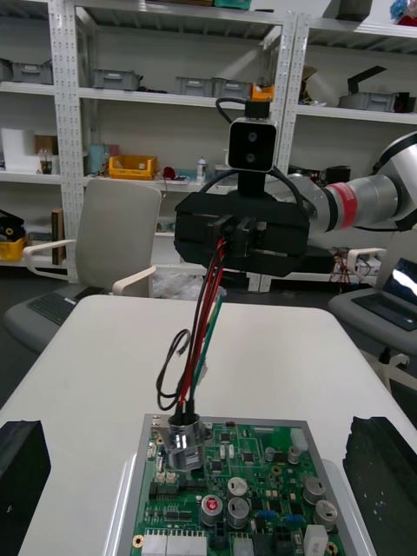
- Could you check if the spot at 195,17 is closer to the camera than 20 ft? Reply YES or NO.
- YES.
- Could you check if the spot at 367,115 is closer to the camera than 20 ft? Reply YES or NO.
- YES.
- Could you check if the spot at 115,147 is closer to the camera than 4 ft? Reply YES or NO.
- NO.
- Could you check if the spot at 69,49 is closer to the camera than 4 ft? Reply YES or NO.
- NO.
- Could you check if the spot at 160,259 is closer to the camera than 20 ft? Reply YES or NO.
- YES.
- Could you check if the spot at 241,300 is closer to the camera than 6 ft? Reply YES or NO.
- NO.
